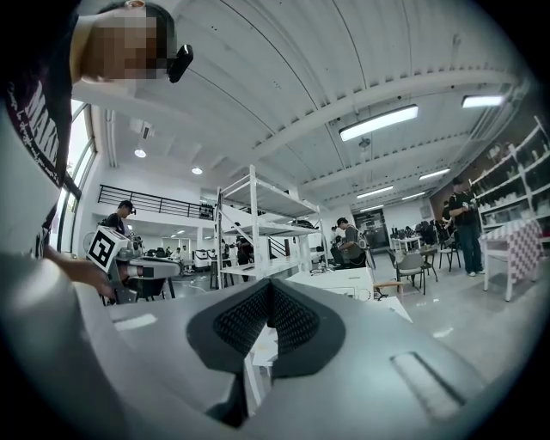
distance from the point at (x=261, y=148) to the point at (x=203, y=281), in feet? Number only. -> 13.5
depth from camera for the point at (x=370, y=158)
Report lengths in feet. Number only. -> 8.4
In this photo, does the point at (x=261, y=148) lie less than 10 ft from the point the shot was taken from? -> Yes
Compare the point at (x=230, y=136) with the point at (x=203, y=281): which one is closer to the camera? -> point at (x=230, y=136)
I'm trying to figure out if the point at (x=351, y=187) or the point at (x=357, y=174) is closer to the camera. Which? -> point at (x=357, y=174)
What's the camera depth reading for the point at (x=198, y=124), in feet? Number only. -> 4.6
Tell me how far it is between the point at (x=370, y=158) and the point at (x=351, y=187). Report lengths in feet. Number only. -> 5.8
